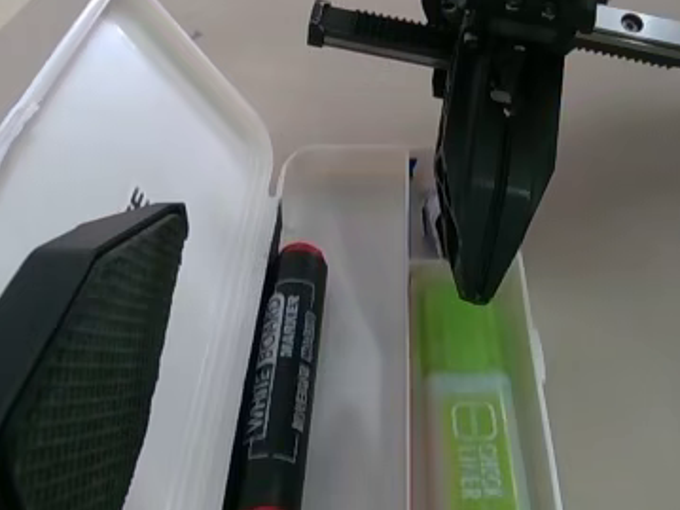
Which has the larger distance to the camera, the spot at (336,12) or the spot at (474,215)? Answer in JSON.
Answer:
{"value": "spot at (336,12)"}
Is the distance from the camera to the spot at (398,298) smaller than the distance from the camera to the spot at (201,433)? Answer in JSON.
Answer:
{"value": false}
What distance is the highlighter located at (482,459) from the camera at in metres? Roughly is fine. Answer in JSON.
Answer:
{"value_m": 0.21}
